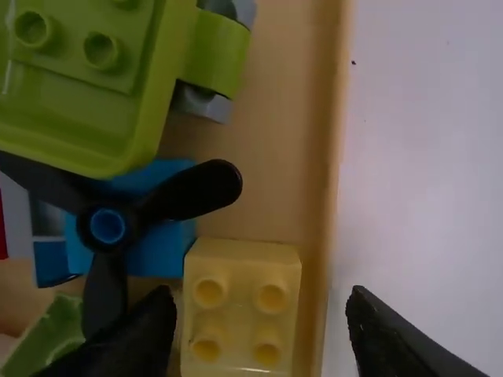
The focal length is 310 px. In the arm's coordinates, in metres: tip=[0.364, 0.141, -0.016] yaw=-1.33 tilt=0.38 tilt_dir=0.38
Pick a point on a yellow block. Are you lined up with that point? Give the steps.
Yellow block: pixel (241, 307)
Spot straight below the gripper: (259, 302)
Gap right in the image ≈ -0.004 m
Gap up in the image ≈ 0.003 m
Image right, in the arm's axes = (cos(yaw), sin(yaw)) = (cos(-1.33), sin(-1.33)) = (0.238, -0.971)
Image up, in the arm's axes = (-sin(yaw), cos(yaw)) = (0.971, 0.238)
Move = gap right * image right + gap up * image up = -0.004 * (0.238, -0.971) + 0.003 * (0.971, 0.238) = (0.002, 0.005) m
Goal = tip + move = (0.364, 0.141) + (0.002, 0.005) = (0.366, 0.146) m
Distance to move = sqrt(0.002^2 + 0.005^2) = 0.005 m
Lined up (within 0.02 m)? 0.005 < 0.02, so yes
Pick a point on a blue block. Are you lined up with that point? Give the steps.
Blue block: pixel (161, 250)
Spot straight below the gripper: (259, 302)
Gap right in the image ≈ -0.026 m
Gap up in the image ≈ 0.019 m
Image right, in the arm's axes = (cos(yaw), sin(yaw)) = (cos(-1.33), sin(-1.33)) = (0.238, -0.971)
Image up, in the arm's axes = (-sin(yaw), cos(yaw)) = (0.971, 0.238)
Move = gap right * image right + gap up * image up = -0.026 * (0.238, -0.971) + 0.019 * (0.971, 0.238) = (0.012, 0.030) m
Goal = tip + move = (0.364, 0.141) + (0.012, 0.030) = (0.376, 0.171) m
Distance to move = sqrt(0.012^2 + 0.030^2) = 0.032 m
Lined up (within 0.02 m)? 0.032 >= 0.02, so no
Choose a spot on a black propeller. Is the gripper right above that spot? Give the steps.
Black propeller: pixel (189, 191)
Spot straight below the gripper: (259, 302)
Gap right in the image ≈ -0.017 m
Gap up in the image ≈ 0.036 m
Image right, in the arm's axes = (cos(yaw), sin(yaw)) = (cos(-1.33), sin(-1.33)) = (0.238, -0.971)
Image up, in the arm's axes = (-sin(yaw), cos(yaw)) = (0.971, 0.238)
Move = gap right * image right + gap up * image up = -0.017 * (0.238, -0.971) + 0.036 * (0.971, 0.238) = (0.031, 0.025) m
Goal = tip + move = (0.364, 0.141) + (0.031, 0.025) = (0.395, 0.166) m
Distance to move = sqrt(0.031^2 + 0.025^2) = 0.040 m
Lined up (within 0.02 m)? 0.040 >= 0.02, so no
